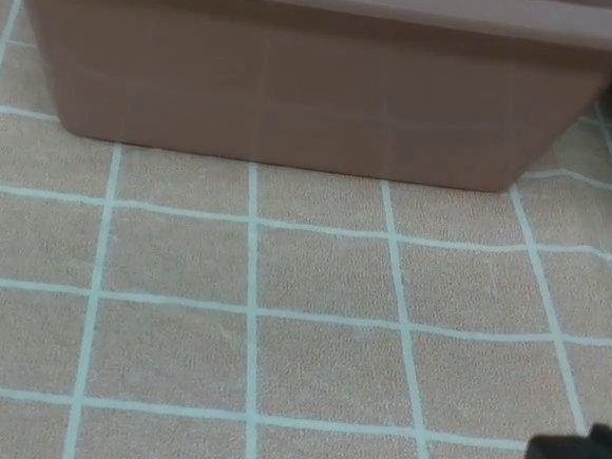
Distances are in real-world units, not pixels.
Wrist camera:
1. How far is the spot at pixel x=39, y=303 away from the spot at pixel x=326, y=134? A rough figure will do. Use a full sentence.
Going straight from the spot at pixel x=39, y=303 to the spot at pixel x=326, y=134 covers 11 cm.
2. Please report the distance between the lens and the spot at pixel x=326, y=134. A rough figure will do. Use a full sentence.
Looking through the camera, the spot at pixel x=326, y=134 is about 32 cm away.
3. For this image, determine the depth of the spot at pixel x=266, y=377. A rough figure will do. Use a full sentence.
The camera is separated from the spot at pixel x=266, y=377 by 27 cm.
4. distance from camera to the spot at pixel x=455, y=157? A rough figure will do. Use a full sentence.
Looking through the camera, the spot at pixel x=455, y=157 is about 33 cm away.
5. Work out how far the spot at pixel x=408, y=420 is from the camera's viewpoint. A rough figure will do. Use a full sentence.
Looking through the camera, the spot at pixel x=408, y=420 is about 27 cm away.
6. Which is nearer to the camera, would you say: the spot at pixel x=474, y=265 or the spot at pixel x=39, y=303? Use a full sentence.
Measured from the camera, the closer of the spot at pixel x=474, y=265 and the spot at pixel x=39, y=303 is the spot at pixel x=39, y=303.
